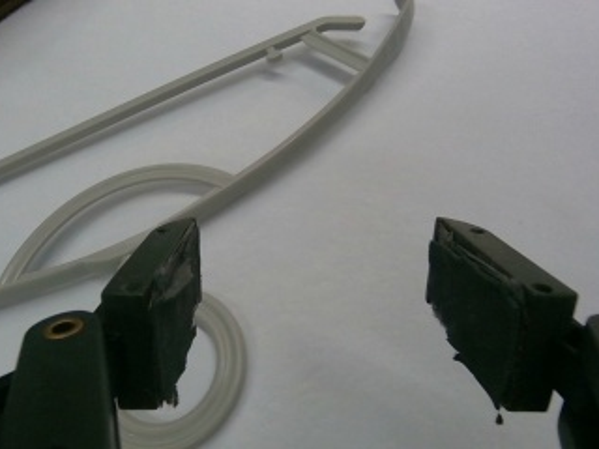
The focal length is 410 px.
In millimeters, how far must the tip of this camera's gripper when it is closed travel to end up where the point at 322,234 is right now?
77

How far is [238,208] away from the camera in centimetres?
20.1

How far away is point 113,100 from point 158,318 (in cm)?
23.2

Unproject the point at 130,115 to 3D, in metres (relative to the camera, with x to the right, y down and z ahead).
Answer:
(-0.105, -0.068, 0.247)

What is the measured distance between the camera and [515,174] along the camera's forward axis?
0.196 metres

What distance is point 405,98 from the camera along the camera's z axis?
0.755 feet

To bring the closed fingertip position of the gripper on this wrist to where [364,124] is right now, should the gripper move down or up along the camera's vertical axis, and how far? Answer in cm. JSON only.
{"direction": "up", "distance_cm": 6.1}

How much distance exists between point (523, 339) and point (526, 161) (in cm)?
15.6

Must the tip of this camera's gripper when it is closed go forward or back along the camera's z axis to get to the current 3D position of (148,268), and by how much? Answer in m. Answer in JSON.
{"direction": "back", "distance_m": 0.038}

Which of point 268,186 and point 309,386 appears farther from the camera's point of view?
point 268,186

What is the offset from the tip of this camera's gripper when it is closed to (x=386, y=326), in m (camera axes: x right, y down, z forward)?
(0.031, 0.034, 0.051)

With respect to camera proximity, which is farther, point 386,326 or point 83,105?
point 83,105

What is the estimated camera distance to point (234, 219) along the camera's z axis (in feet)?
0.649

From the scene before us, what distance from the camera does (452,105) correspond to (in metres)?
0.224

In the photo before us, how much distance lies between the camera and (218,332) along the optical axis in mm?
168

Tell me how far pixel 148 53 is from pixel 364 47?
0.148 metres

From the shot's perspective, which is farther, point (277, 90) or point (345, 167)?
point (277, 90)

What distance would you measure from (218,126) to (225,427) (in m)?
0.158

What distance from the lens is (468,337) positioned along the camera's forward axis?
0.279 feet

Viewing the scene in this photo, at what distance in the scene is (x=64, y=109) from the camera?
0.257 m

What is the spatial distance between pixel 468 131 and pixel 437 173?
1.29 inches

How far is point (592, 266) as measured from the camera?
16.9cm

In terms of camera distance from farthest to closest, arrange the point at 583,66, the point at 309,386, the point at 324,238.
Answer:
the point at 583,66 → the point at 324,238 → the point at 309,386

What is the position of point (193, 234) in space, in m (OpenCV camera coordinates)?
(-0.025, 0.002, 0.094)

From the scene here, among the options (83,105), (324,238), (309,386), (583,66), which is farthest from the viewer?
(83,105)

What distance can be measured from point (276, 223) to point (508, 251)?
0.407 ft

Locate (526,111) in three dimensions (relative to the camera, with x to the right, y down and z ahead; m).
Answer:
(0.118, -0.059, 0.217)
